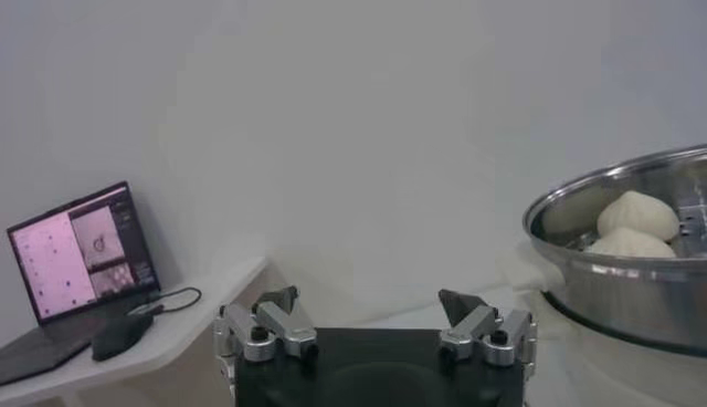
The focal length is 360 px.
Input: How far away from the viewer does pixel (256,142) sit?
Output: In this image, the depth of pixel (256,142) is roughly 29.2 in.
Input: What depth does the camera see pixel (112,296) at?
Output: From the viewpoint of this photo, pixel (112,296) is 32.1 in away.
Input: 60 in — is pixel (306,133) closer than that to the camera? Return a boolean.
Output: True
